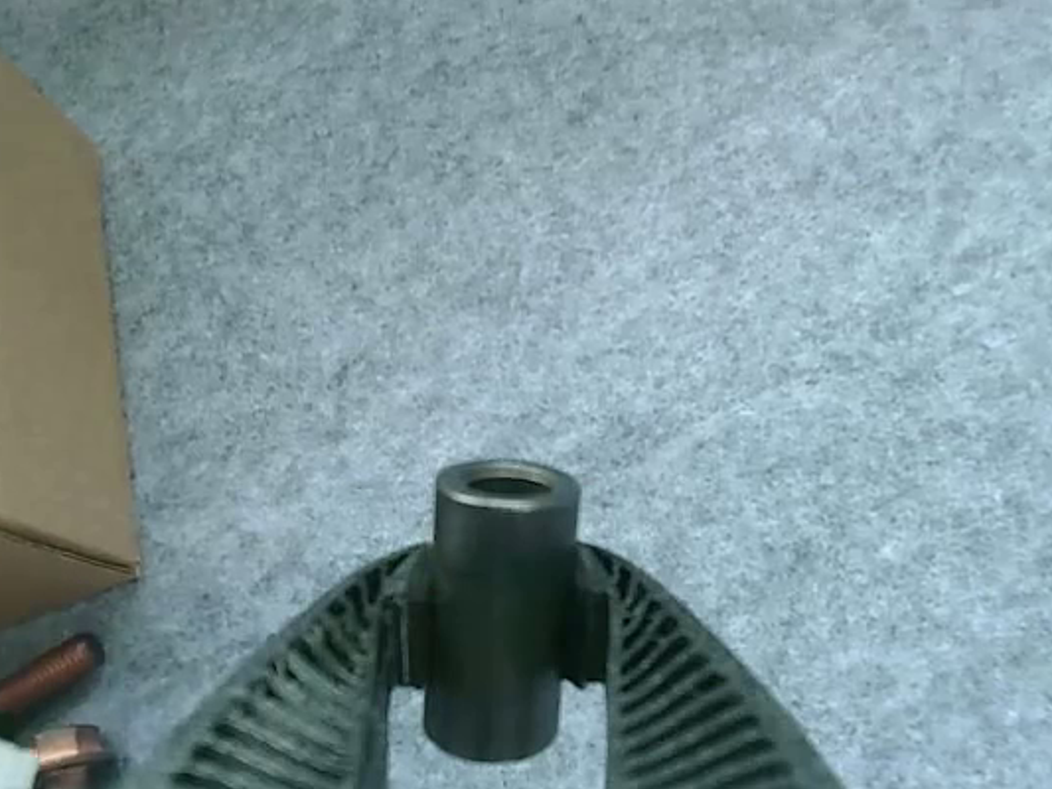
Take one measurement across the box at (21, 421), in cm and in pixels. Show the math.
Physical span: about 15.5 cm
Endpoints: (21, 75), (21, 618)
Span in pixels = 618 - 75 = 543 px
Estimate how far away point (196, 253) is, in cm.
26.7
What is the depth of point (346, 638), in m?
0.098
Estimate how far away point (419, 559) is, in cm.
11.4
